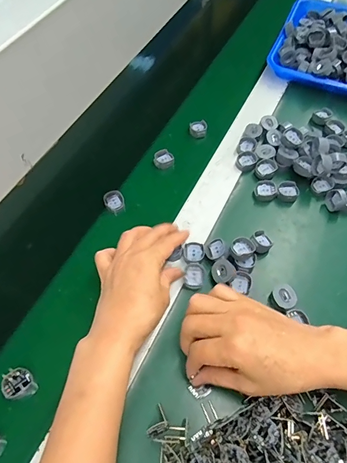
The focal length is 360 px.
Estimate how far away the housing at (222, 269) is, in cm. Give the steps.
Endpoints: (223, 257), (223, 283)
True span ≈ 3.0 cm
Span in the image = 283 − 257 = 26 px
Depth = focal length × true span / span in the image = 360 × 3.0 / 26 = 41.5 cm
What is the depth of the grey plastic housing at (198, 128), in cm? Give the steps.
Endpoints: (198, 121), (198, 139)
True span ≈ 2.9 cm
Span in the image = 139 − 121 = 18 px
Depth = focal length × true span / span in the image = 360 × 2.9 / 18 = 58.0 cm
